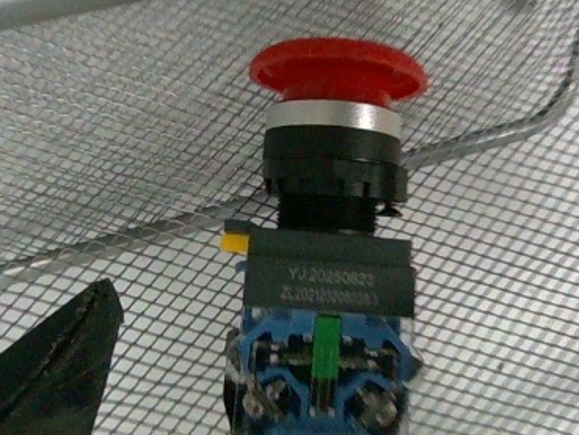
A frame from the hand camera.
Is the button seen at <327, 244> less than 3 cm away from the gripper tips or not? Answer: Yes
